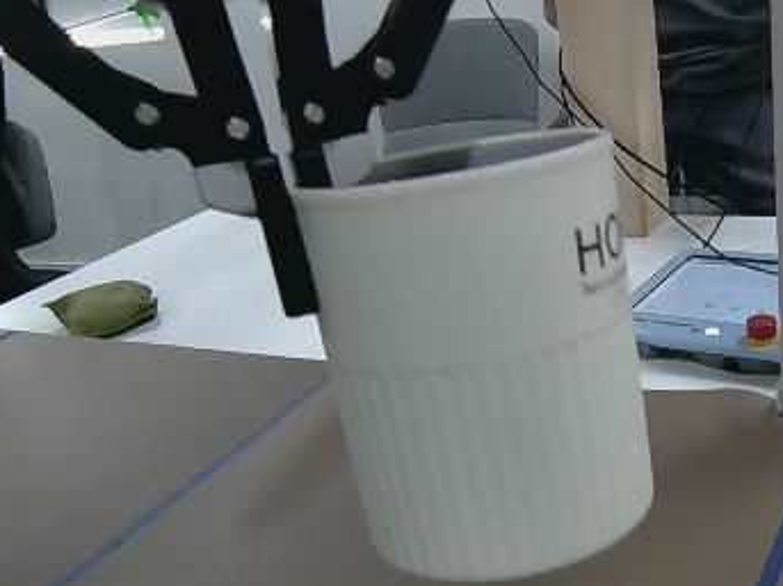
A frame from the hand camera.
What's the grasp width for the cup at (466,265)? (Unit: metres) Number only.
0.075

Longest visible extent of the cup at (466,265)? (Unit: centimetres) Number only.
11.7

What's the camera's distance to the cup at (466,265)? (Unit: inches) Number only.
9.3

